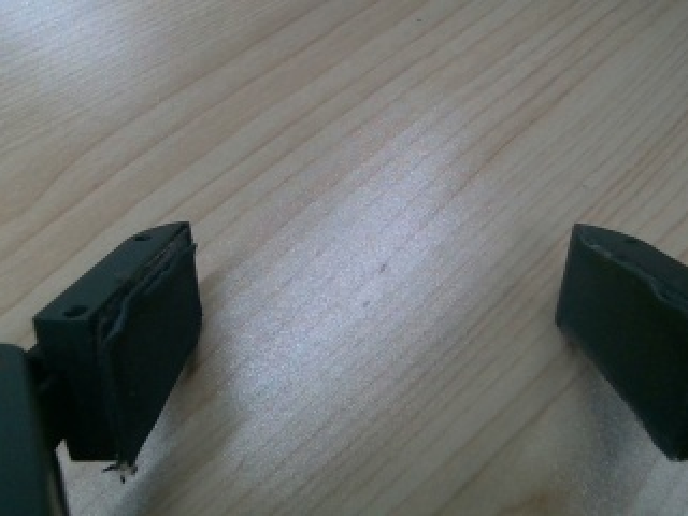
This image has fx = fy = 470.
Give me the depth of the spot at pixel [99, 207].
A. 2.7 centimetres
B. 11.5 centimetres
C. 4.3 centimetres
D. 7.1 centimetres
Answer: B
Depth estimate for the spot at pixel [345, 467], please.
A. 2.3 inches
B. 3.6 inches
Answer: B
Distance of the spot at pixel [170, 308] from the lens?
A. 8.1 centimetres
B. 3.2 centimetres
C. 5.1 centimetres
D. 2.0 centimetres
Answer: A
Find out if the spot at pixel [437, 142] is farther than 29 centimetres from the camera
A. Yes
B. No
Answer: B
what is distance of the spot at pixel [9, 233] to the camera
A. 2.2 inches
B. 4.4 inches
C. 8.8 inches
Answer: B
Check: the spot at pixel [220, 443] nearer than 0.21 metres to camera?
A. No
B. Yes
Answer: B
